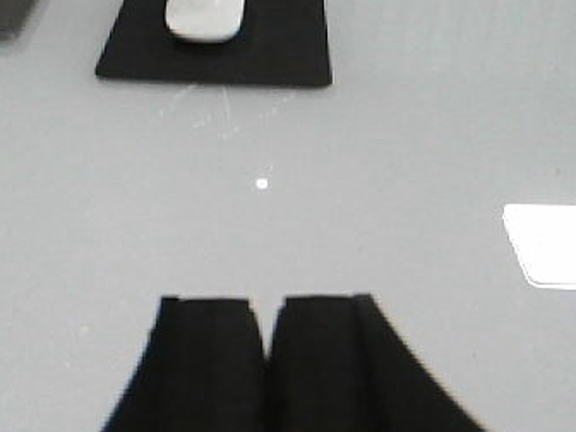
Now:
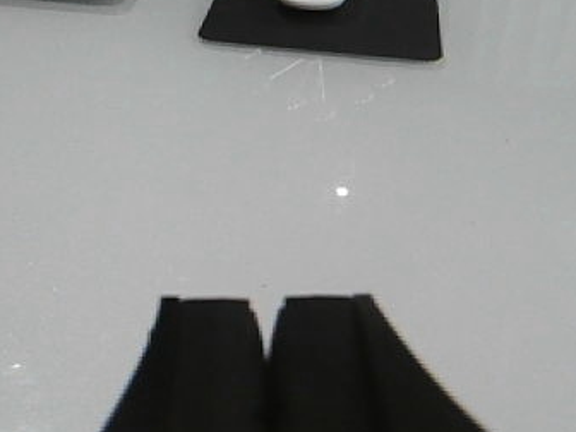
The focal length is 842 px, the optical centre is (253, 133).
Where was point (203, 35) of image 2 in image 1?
[100, 73]
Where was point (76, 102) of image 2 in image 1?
out of view
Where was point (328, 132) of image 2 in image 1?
[224, 168]
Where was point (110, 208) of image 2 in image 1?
[10, 264]
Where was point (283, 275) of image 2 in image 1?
hidden
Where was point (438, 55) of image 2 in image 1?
[328, 82]
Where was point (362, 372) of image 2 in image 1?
on the gripper
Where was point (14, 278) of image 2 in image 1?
out of view
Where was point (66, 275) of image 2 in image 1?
out of view
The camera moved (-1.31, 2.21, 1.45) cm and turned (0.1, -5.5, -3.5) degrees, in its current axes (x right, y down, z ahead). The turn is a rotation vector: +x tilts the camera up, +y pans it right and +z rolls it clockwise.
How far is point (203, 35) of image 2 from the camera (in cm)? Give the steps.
Match in image 1: (100, 73)
Lens distortion: small
With the camera's turn undone = (100, 73) rotated by (-0.1, 5.5, 3.5) degrees = (186, 69)
Disparity in y = 69 − 35 = 34 px
Pixels from centre = 69 − 133 = -64 px
Depth = (focal length × move down − pixels from centre × move ahead) ÷ disparity = (842 × 2.21 − (-64) × 1.45) ÷ 34 = (1860.82 − (-92.8)) ÷ 34 = 1953.62 ÷ 34 = 57.5 cm
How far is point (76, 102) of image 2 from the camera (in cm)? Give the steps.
Match in image 1: out of view, so can't triangulate
Depth by eye ≈ 49.2 cm
